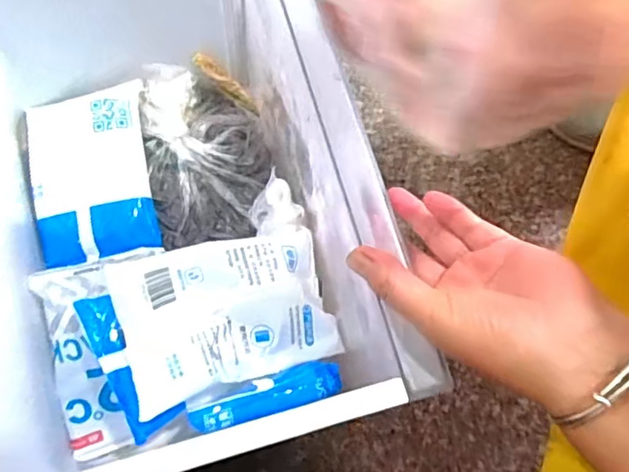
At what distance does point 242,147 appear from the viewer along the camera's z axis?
513 millimetres

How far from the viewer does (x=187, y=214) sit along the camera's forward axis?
0.503 m

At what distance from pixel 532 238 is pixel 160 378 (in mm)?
418

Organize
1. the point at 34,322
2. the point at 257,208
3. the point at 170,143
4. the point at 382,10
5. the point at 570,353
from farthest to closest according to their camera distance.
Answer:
the point at 170,143 > the point at 257,208 > the point at 34,322 > the point at 570,353 > the point at 382,10

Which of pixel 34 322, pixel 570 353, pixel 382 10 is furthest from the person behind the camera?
pixel 34 322

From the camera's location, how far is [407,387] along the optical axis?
29.1cm

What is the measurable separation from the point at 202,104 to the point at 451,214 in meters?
0.286

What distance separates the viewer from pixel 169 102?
0.508 meters

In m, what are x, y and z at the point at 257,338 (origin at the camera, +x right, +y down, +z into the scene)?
(-0.038, 0.069, 0.397)

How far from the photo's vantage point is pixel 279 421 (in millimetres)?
301

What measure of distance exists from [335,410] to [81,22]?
336mm

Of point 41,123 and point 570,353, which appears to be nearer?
point 570,353

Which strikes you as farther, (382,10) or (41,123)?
(41,123)

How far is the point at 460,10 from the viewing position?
21.2cm

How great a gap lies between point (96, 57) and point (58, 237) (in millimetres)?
146

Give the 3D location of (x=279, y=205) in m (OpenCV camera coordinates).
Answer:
(-0.026, -0.022, 0.440)

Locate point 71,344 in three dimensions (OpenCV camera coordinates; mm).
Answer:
(-171, 77, 417)

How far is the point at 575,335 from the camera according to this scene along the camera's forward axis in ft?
0.845

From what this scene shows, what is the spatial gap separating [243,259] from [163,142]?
0.164 m

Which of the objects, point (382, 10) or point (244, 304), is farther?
point (244, 304)

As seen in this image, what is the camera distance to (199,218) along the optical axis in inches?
19.93

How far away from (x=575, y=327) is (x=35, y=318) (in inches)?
13.56

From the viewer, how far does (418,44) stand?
223 millimetres
